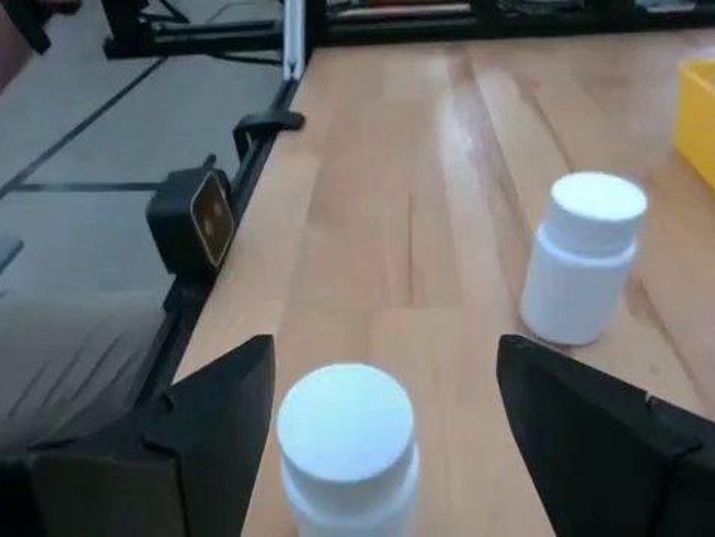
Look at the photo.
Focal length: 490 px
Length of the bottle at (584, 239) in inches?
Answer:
about 3.0 inches
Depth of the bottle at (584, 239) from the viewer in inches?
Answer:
about 7.5 inches
